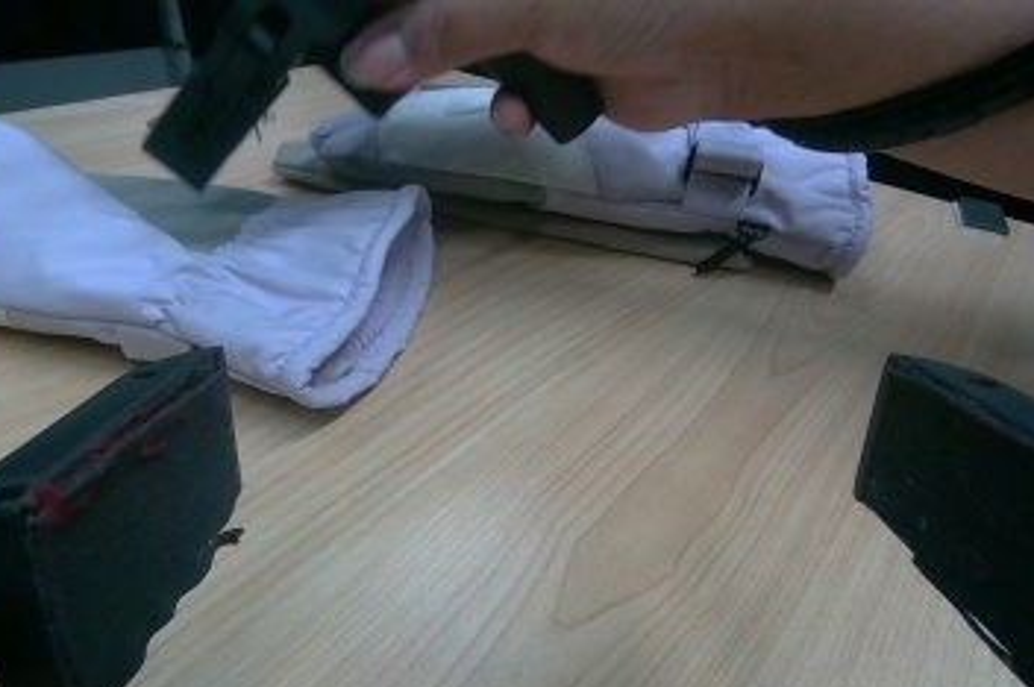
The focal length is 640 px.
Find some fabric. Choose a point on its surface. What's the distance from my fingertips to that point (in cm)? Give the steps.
Where the fingertips would meet: pixel (545, 389), depth ≈ 11.2 cm
Fabric: pixel (691, 183), depth ≈ 26.6 cm
Ahead = object depth - fingertip depth = 26.6 - 11.2 = 15.4 cm
Right of the fingertips ≈ 7.6 cm
Down from the fingertips ≈ -7.7 cm
Total distance = sqrt(ahead^2 + right^2 + down^2) = sqrt(15.4^2 + 7.6^2 + (-7.7)^2) = 18.8 cm
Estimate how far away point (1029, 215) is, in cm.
35.6
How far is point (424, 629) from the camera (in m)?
0.136
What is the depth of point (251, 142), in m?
0.385
